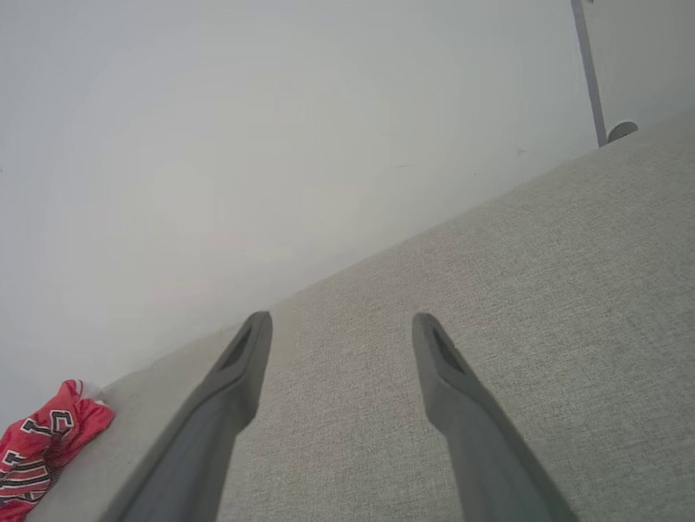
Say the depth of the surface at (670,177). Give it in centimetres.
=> Roughly 25.0 centimetres
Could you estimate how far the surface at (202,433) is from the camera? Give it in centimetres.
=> Roughly 6.9 centimetres
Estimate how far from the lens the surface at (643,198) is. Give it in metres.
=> Roughly 0.248 metres
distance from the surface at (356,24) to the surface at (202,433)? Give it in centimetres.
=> Roughly 46.4 centimetres
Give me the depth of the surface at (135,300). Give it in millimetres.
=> Roughly 609 millimetres
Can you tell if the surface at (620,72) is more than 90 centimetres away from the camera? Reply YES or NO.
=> NO
